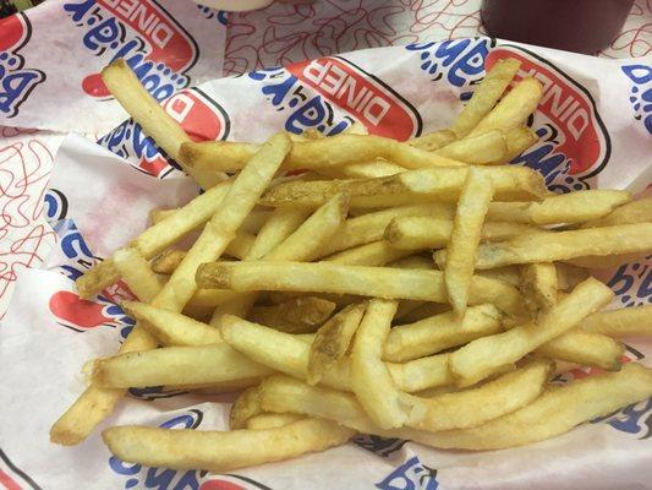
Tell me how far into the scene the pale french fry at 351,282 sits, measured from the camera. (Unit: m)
0.280 metres

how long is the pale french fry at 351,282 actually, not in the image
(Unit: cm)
9.3 centimetres

